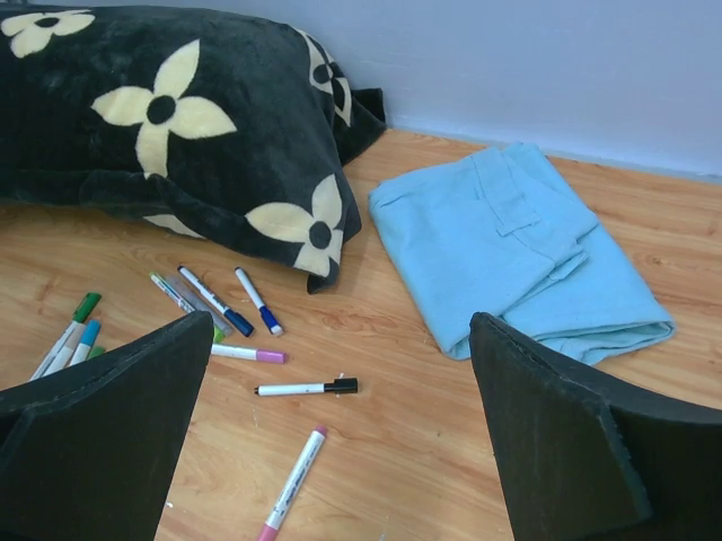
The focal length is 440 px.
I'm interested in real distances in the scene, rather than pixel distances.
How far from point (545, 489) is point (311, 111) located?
0.509m

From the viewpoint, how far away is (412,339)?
0.471 metres

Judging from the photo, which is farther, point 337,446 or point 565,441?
point 337,446

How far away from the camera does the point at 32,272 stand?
1.876 ft

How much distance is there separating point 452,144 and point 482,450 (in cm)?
42.9

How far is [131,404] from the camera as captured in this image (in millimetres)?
99

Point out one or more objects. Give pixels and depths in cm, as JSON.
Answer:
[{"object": "dark blue cap", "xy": [239, 327], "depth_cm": 48.7}, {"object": "black cap", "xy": [345, 386], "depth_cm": 43.4}, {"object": "green cap", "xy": [86, 306], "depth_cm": 52.2}]

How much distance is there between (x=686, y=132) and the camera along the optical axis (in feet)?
1.817

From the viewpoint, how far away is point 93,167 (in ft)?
1.598

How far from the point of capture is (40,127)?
48.5 centimetres

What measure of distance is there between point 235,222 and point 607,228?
0.442 metres

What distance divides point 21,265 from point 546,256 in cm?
66.1

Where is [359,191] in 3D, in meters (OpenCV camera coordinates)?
(0.002, -0.106, 0.607)

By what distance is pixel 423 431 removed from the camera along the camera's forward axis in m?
0.414

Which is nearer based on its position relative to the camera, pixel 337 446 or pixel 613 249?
pixel 337 446

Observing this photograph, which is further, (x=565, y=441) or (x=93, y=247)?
(x=93, y=247)

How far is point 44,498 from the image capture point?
7.2 centimetres

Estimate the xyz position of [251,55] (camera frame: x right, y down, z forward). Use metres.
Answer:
(-0.122, -0.243, 0.499)
